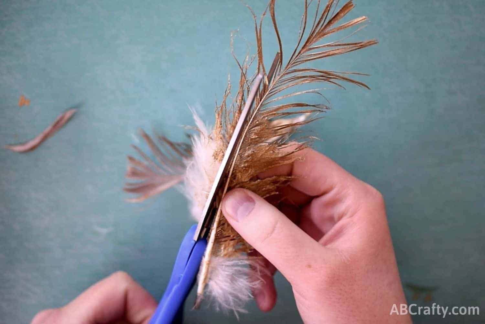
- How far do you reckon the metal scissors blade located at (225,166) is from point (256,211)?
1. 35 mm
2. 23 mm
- 2
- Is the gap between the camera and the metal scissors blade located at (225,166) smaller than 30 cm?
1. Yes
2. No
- 1
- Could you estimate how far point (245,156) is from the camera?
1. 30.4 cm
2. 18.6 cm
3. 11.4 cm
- 2
